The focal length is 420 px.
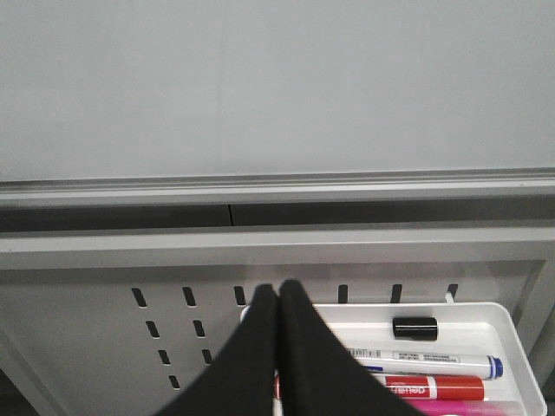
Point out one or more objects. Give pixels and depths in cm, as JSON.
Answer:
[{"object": "whiteboard", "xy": [260, 86], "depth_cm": 22.5}, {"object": "blue-capped marker", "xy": [433, 363], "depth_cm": 30.1}, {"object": "white tray", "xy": [511, 347], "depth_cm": 30.9}, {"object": "loose black cap", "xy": [414, 328], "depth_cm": 32.7}, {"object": "red marker", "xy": [433, 386], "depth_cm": 28.7}]

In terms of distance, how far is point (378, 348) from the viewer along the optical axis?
319mm

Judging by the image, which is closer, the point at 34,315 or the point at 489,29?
the point at 489,29

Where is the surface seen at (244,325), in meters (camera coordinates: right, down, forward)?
(-0.007, 0.026, 0.089)

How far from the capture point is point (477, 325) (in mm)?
329

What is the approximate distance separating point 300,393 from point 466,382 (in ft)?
0.892

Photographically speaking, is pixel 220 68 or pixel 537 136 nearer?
pixel 220 68

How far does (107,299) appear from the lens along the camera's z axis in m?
0.344

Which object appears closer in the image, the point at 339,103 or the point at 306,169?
the point at 339,103

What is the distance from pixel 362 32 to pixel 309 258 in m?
0.151

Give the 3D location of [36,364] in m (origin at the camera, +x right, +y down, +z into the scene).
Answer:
(-0.232, 0.158, 0.408)

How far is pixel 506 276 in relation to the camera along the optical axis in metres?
0.319

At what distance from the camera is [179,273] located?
323 millimetres

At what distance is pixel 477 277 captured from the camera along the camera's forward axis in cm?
32.0

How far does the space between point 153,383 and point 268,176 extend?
0.933 feet

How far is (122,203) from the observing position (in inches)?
10.53

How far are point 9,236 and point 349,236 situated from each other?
23.9 centimetres

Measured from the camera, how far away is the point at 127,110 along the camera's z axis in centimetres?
23.5
